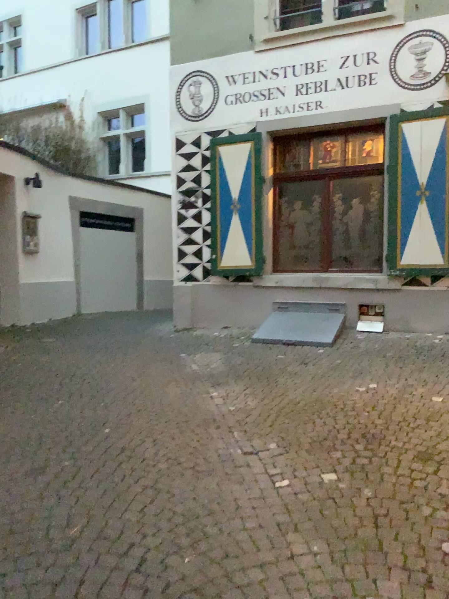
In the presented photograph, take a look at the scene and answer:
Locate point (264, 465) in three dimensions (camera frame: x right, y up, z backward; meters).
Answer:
(0.23, -0.99, -2.84)

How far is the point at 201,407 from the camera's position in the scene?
3.87 meters

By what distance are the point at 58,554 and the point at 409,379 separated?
320 centimetres

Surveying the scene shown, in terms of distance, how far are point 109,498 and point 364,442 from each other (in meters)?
1.59

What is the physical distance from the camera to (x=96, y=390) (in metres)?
4.13

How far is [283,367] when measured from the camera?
16.3 feet

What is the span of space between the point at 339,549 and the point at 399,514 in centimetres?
41

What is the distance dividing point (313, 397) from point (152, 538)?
2.15 metres

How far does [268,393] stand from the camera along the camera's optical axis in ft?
13.7

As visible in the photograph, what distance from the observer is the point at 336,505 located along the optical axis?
2.40 metres

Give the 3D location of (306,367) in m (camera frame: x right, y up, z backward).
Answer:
(0.81, -0.73, -4.88)

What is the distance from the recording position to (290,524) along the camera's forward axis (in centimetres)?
225

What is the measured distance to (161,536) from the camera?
211cm

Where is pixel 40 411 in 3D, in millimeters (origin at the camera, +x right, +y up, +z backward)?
(-1320, -853, -3561)

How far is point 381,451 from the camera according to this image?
9.66 ft

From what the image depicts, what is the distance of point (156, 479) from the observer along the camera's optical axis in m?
2.62

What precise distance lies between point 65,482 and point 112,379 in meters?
2.01
